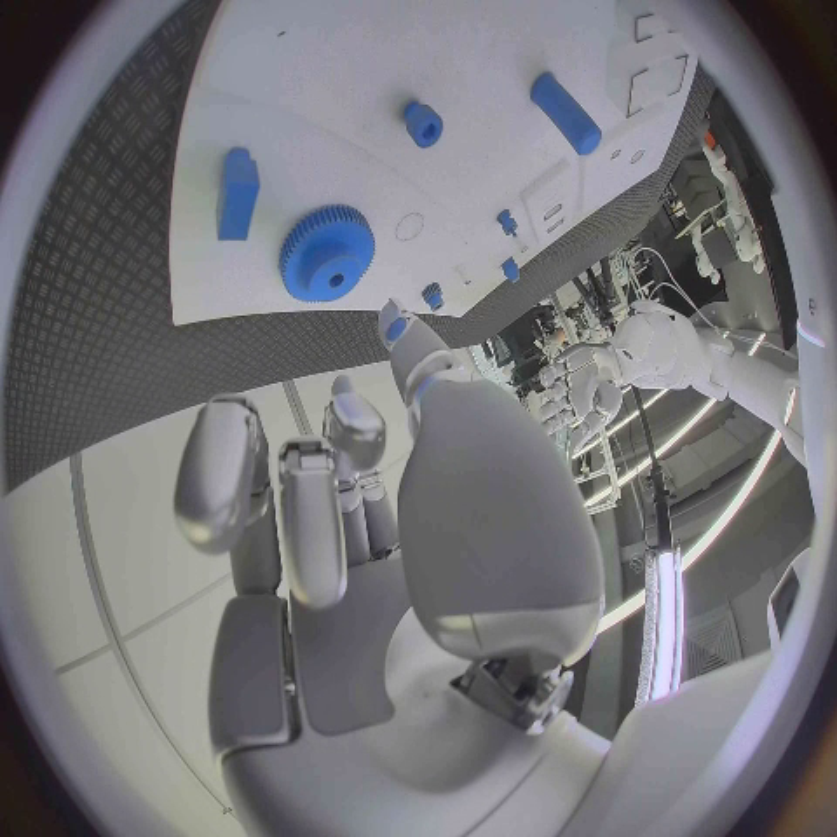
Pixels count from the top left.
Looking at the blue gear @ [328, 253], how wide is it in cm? 5.8
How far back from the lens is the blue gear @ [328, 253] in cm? 11.3
